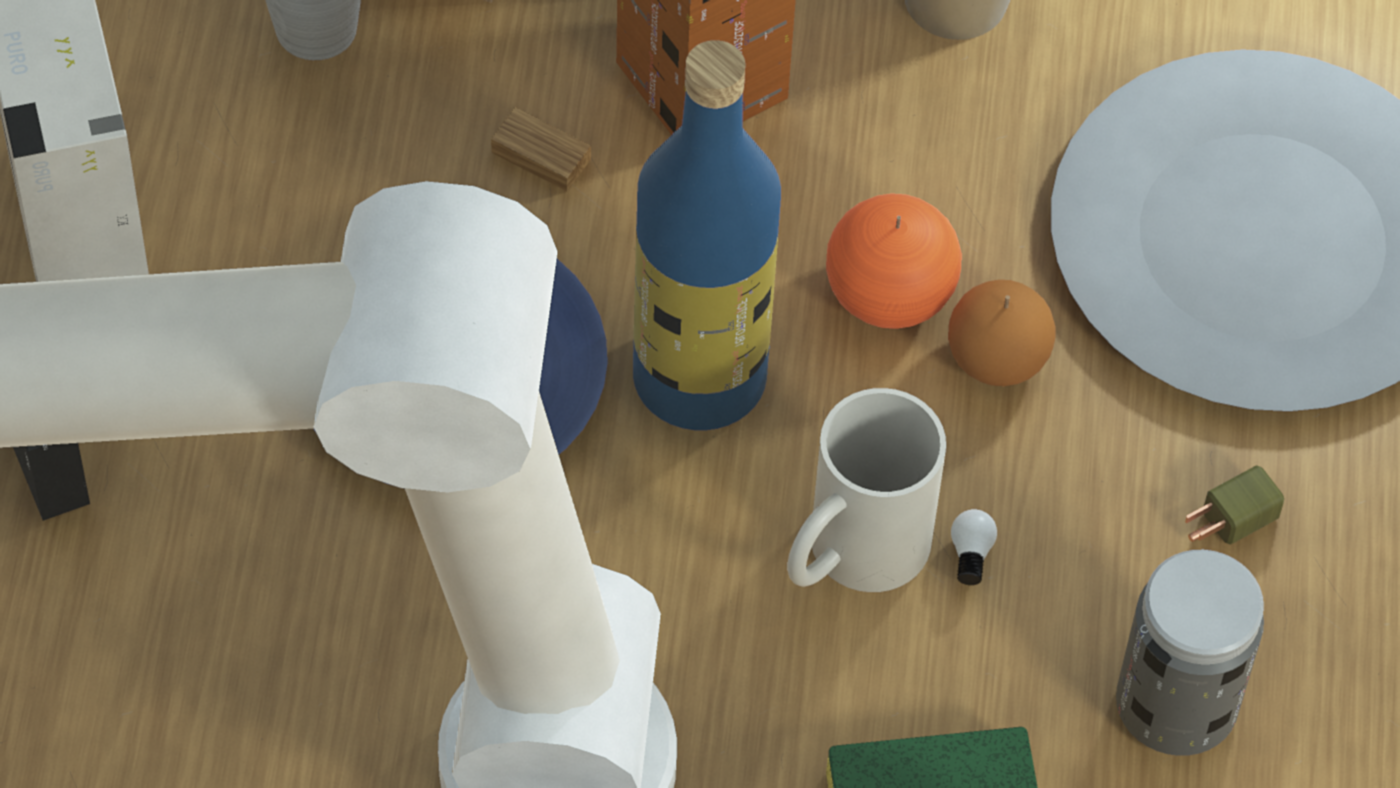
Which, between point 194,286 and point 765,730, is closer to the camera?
point 194,286

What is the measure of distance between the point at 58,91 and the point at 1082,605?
62.0 centimetres

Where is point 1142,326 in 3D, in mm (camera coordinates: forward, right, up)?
(2424, 251, 38)

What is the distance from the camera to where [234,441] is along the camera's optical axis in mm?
2383

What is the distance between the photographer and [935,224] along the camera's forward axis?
7.848 feet

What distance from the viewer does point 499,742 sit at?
2.144 meters

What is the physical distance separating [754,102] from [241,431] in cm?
64.5

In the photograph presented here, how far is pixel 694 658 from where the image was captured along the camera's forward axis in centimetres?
232.2

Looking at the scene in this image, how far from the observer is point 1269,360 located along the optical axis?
2417mm

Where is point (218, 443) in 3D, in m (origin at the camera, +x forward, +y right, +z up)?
(2.383, -0.268, -0.028)

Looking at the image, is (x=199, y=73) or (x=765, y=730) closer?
(x=765, y=730)

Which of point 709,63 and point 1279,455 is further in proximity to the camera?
point 1279,455

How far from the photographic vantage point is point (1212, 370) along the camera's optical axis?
241.0 centimetres

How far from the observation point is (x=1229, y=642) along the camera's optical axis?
2.199m

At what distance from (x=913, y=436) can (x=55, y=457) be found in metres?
0.463

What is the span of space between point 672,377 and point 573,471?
0.081 m

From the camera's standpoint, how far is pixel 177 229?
2.454 metres
